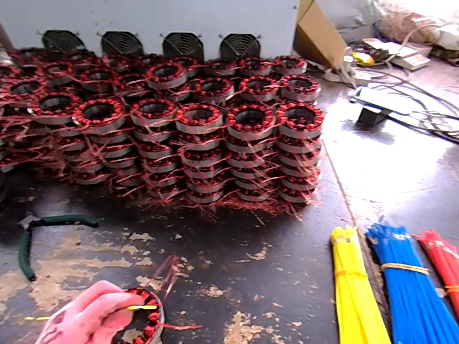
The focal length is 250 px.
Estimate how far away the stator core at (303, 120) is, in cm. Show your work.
Edge pixels: (276, 118), (324, 118)
Physical size across the view ≈ 8.8 cm
Apparent size = 324 − 276 = 48 px
Depth = focal length × physical size / apparent size = 250 × 8.8 / 48 = 45.8 cm
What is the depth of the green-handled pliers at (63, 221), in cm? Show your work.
Edge pixels: (27, 278), (96, 221)
Physical size across the view ≈ 17.3 cm
Apparent size = √((96 − 27)² + (278 − 221)²) = 89 px
Depth = focal length × physical size / apparent size = 250 × 17.3 / 89 = 48.6 cm
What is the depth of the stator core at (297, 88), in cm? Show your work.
Edge pixels: (278, 82), (320, 86)
Physical size across the view ≈ 9.6 cm
Apparent size = √((320 − 278)² + (86 − 82)²) = 42 px
Depth = focal length × physical size / apparent size = 250 × 9.6 / 42 = 57.1 cm
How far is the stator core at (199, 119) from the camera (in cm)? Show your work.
Edge pixels: (175, 119), (222, 119)
Physical size across the view ≈ 9.2 cm
Apparent size = 222 − 175 = 47 px
Depth = focal length × physical size / apparent size = 250 × 9.2 / 47 = 48.9 cm
